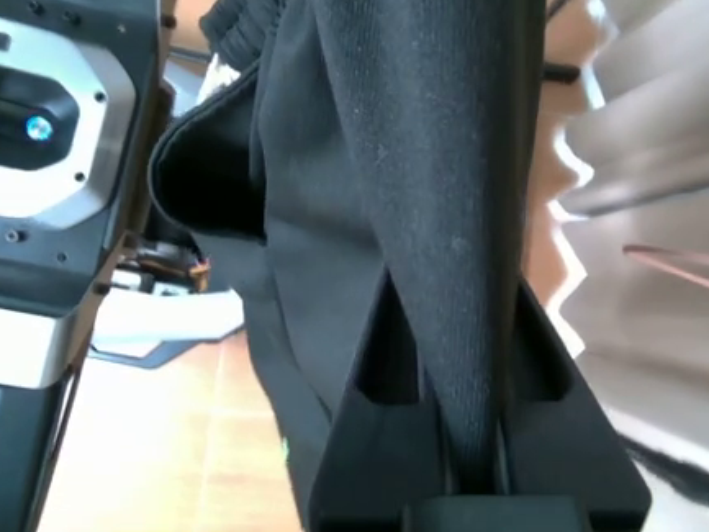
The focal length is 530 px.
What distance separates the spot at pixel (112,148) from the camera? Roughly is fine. The depth of the spot at pixel (112,148) is 0.4 m.
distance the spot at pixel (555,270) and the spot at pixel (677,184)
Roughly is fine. The straight-line distance between the spot at pixel (555,270) and the spot at pixel (677,184) is 0.4 m.
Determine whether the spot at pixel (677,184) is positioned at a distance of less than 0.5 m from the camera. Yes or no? No
